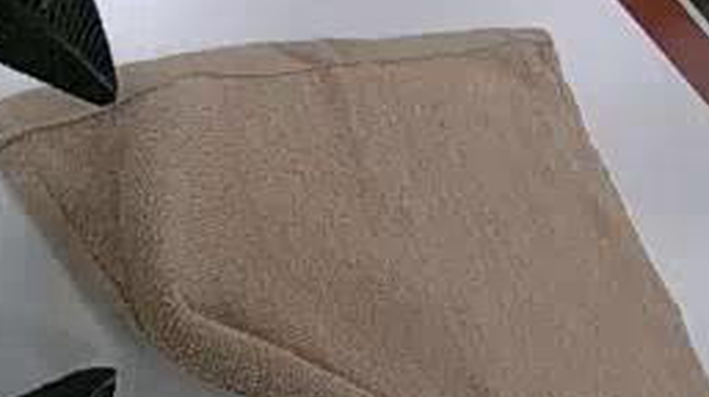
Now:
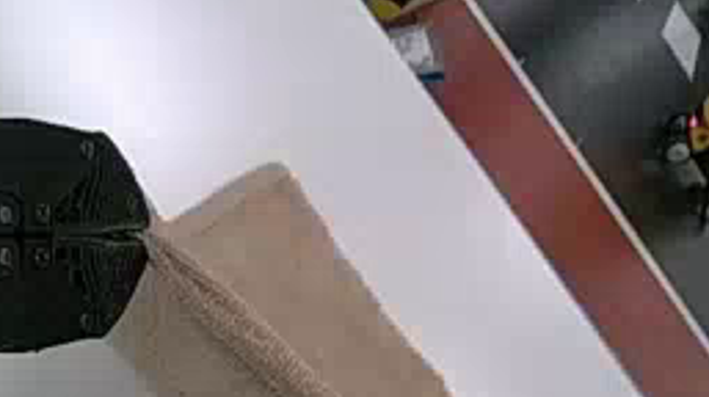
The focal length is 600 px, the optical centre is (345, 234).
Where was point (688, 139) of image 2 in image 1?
out of view
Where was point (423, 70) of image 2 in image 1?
out of view
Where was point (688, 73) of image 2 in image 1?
out of view
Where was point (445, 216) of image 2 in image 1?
out of view
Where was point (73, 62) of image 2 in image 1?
out of view
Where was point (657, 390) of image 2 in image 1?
out of view
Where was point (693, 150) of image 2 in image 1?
out of view
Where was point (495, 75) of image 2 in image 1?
out of view
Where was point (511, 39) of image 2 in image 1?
out of view
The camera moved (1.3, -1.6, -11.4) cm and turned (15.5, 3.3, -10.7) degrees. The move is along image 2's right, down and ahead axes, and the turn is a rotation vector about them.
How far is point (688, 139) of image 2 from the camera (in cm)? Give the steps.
In image 1: out of view, so can't triangulate
Depth by eye ≈ 391.0 cm
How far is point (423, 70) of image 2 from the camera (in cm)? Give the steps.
In image 1: out of view, so can't triangulate
Depth by eye ≈ 213.9 cm
